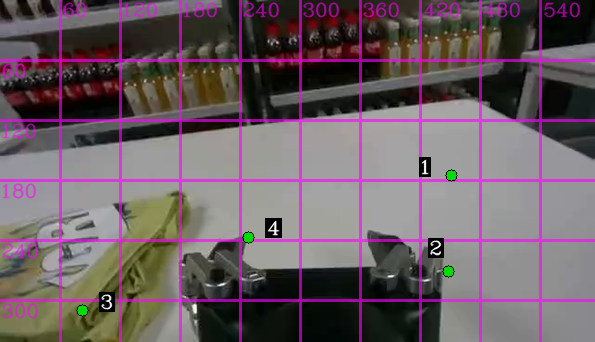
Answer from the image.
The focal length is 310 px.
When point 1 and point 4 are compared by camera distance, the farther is point 1.
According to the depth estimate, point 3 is 25cm from the camera.
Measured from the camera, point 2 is 27cm away.
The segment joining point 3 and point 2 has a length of 31cm.
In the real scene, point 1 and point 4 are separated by 28cm, point to point.
